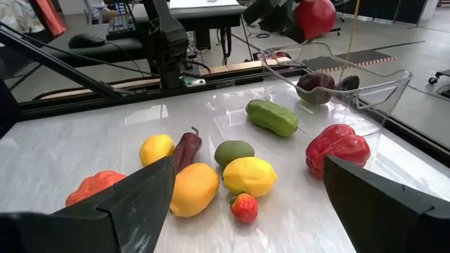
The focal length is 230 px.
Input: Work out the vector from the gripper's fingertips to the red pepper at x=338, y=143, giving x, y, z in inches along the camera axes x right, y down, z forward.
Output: (5.4, 0.0, 7.6)
